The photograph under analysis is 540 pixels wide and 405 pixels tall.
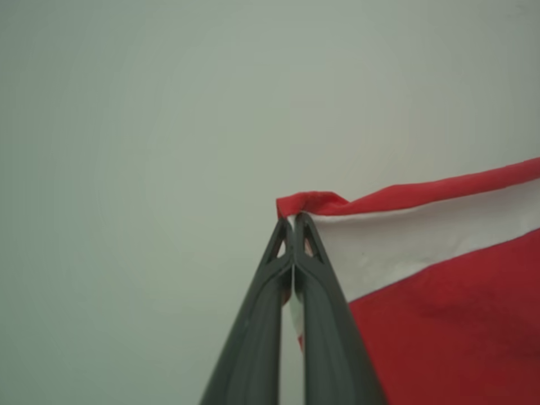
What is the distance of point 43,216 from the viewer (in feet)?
1.231

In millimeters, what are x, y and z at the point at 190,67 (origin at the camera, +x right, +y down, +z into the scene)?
(-123, -208, 421)

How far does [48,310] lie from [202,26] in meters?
0.468

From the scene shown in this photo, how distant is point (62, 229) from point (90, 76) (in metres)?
0.223

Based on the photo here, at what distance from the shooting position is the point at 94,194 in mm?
380

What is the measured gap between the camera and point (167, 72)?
1.369 feet

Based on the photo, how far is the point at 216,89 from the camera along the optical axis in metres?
0.423

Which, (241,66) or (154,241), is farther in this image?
(241,66)

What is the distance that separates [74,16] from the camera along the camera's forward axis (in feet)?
1.319

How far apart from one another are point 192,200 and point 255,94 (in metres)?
0.195

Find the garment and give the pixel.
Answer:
[464, 280]

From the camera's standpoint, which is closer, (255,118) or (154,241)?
(154,241)

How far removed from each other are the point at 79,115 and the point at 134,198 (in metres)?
0.151

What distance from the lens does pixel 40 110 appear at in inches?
15.45

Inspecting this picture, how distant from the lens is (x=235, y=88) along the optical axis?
16.83 inches

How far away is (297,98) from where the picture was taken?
1.494ft

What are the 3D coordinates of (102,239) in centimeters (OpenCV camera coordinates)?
(-22.4, 5.0, 37.6)
